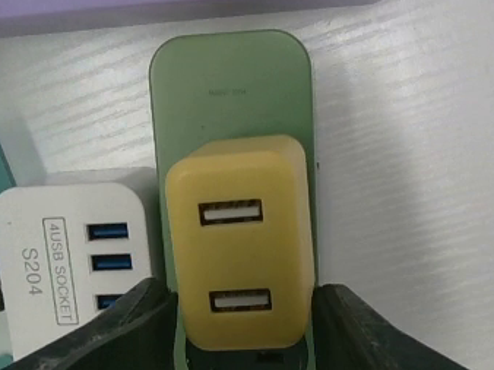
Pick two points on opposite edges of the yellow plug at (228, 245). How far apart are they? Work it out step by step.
Real span ≈ 3.0 cm
Edges: (173, 250), (311, 239)
Span in pixels = sqrt((311 - 173)^2 + (250 - 239)^2) = 138 px
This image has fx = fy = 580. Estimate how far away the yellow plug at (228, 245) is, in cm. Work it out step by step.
Distance from the camera = focal length * real span / span in pixels = 580 * 3.0 / 138 = 12.6 cm
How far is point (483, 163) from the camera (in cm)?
18.0
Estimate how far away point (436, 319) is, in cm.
19.2
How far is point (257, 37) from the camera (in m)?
0.153
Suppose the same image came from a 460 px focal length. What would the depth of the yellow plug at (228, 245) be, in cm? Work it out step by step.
Distance from the camera = focal length * real span / span in pixels = 460 * 3.0 / 138 = 10.0 cm
